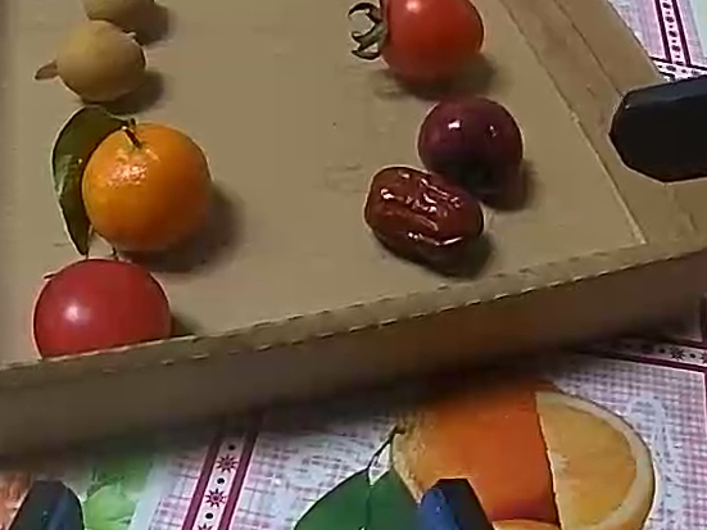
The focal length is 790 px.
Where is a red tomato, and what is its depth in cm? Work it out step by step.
Location: (99, 304)
Edge pixels: (32, 315), (164, 293)
Size in pixels = √((164 − 32)² + (315 − 293)²) = 134 px
Physical size ≈ 3.1 cm
Depth = focal length × physical size ÷ size in pixels = 790 × 3.1 ÷ 134 = 18.3 cm
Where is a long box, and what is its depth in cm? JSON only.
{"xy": [290, 356], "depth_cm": 16.2}
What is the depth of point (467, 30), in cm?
22.5
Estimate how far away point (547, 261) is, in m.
0.21
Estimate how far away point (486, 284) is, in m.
0.16
